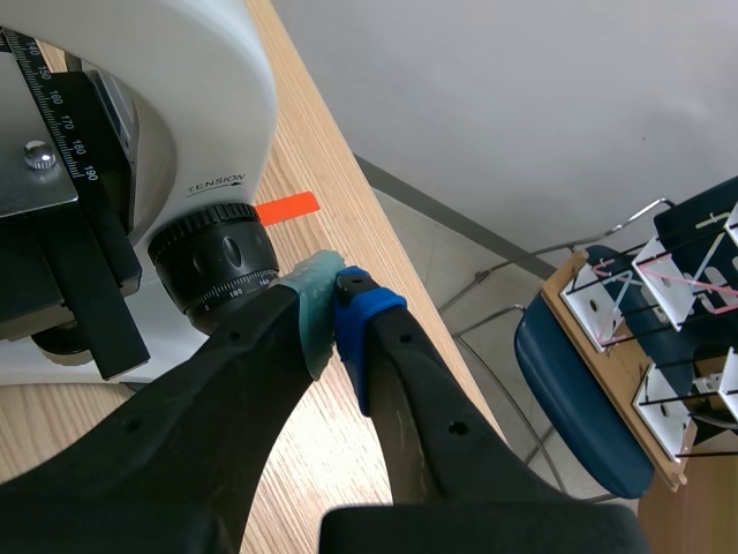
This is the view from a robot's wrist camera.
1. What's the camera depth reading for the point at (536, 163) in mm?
1196
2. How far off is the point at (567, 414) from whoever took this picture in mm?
906
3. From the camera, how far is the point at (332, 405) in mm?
360
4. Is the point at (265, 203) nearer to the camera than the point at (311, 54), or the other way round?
point at (265, 203)
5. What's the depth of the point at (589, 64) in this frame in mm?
921
